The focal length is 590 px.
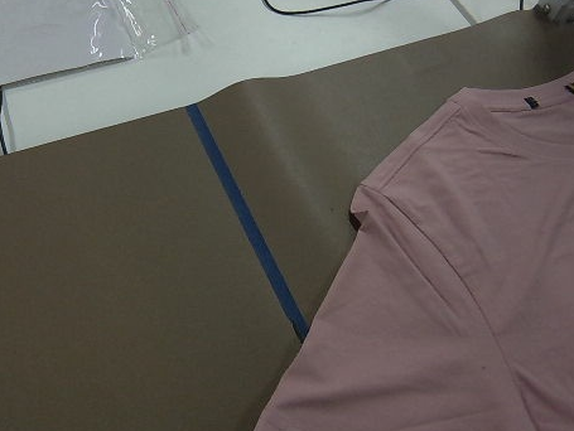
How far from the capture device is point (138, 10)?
0.674 m

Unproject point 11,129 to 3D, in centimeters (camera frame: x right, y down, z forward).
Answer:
(-27.3, -8.6, 56.9)

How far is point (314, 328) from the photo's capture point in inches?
15.56

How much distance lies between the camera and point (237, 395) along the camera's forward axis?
14.52 inches

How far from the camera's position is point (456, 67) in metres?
0.539

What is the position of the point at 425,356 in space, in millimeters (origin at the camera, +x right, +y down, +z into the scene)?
(92, 93, 396)

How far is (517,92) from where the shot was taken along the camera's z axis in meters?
0.531

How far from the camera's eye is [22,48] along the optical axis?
0.618 meters

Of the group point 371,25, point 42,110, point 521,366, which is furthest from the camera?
point 371,25

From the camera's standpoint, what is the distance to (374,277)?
419 mm

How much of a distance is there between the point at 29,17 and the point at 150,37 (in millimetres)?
137

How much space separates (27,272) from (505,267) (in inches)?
13.32

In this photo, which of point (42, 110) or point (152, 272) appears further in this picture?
point (42, 110)

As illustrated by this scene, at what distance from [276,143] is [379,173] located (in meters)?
0.084

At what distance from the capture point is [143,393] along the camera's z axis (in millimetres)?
362

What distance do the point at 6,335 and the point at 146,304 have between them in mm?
89

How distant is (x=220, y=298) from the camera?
399 millimetres

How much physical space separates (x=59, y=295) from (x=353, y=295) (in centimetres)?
19.9

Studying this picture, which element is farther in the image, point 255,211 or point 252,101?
point 252,101

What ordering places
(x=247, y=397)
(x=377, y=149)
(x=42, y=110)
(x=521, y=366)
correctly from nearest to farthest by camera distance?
1. (x=247, y=397)
2. (x=521, y=366)
3. (x=377, y=149)
4. (x=42, y=110)

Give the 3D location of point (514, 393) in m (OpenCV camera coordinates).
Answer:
(0.147, 0.116, 0.391)

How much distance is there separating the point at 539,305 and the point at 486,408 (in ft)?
0.293

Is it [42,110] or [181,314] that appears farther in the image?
[42,110]
